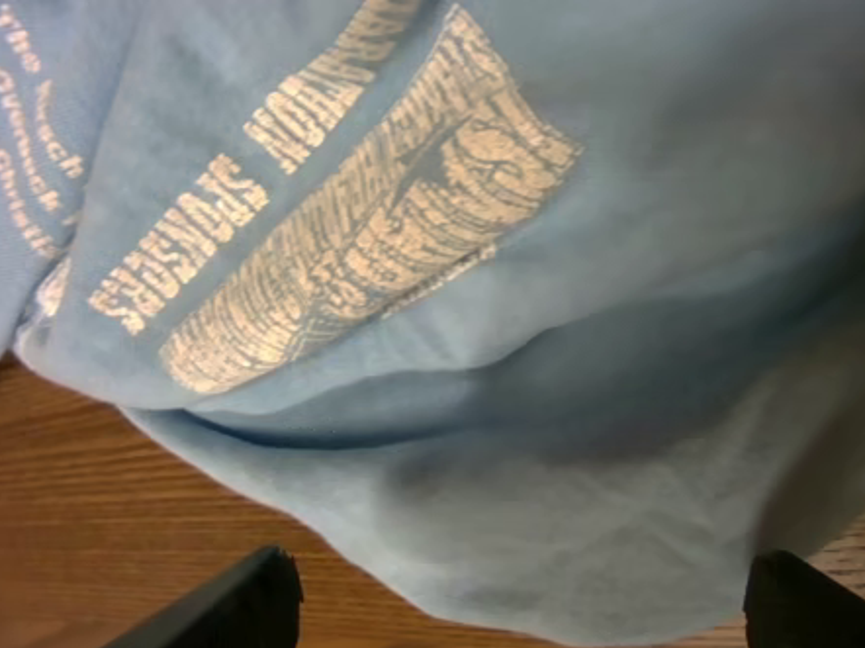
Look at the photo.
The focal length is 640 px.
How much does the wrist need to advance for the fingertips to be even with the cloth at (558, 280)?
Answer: I'd say 2.7 cm.
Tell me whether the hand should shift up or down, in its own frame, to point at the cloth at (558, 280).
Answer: It's up in the gripper's frame.
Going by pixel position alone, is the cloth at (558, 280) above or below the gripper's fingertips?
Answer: In the shot, the cloth at (558, 280) is above the gripper's fingertips.
